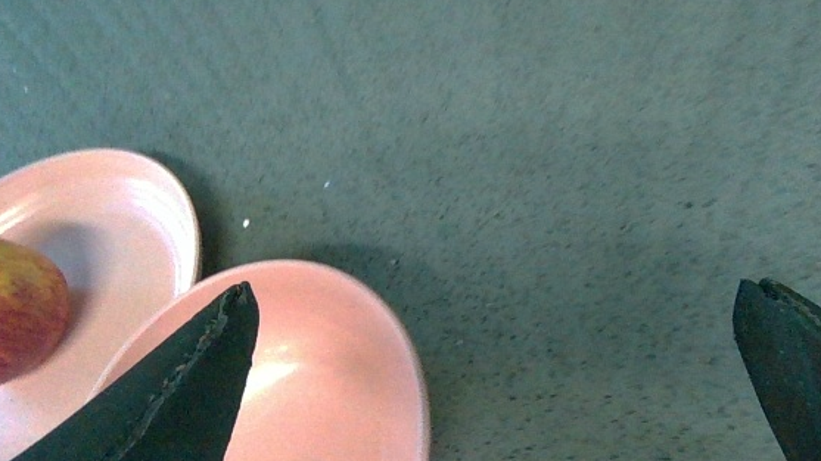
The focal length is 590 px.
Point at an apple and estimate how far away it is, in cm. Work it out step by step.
Position in the image: (11, 289)
Edges: (13, 243), (13, 377)
Size in pixels = 377 - 243 = 134 px
True size: about 6.5 cm
Depth = focal length * true size / size in pixels = 590 * 6.5 / 134 = 28.6 cm
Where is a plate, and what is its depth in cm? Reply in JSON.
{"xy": [332, 423], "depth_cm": 25.6}
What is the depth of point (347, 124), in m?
0.361
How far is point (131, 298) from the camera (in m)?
0.316
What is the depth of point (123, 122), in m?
0.412
